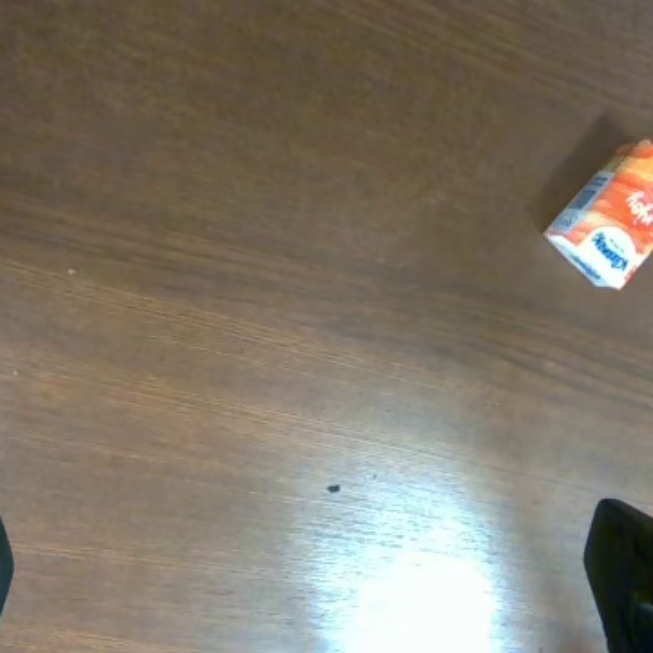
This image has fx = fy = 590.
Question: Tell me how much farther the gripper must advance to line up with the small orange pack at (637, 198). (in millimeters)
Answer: 273 mm from the fingertips.

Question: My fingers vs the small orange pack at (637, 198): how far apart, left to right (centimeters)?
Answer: For the small orange pack at (637, 198): 19.7 cm to the right.

